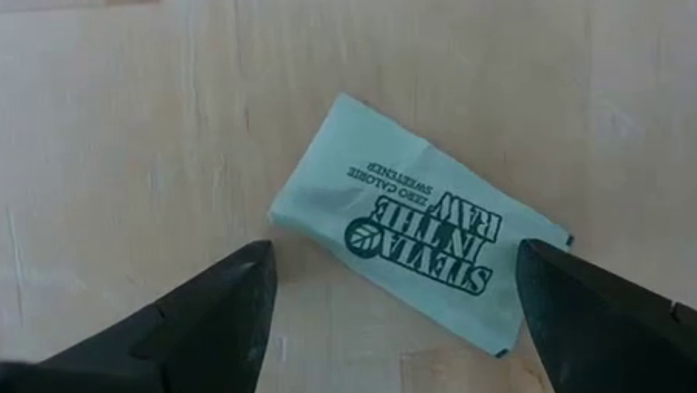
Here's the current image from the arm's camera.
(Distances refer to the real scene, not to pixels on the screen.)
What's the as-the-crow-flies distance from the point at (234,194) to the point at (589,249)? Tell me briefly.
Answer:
About 7.7 centimetres.
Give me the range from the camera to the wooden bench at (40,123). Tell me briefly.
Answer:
The depth is 9.7 centimetres.
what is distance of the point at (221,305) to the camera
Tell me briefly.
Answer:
The camera is 7.6 centimetres from the point at (221,305).
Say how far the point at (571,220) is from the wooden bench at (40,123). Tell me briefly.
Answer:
Approximately 11.1 centimetres.
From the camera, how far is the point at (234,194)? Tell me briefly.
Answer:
Somewhere near 10.2 centimetres.
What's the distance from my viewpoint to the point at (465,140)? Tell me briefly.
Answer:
Estimated at 10.3 centimetres.
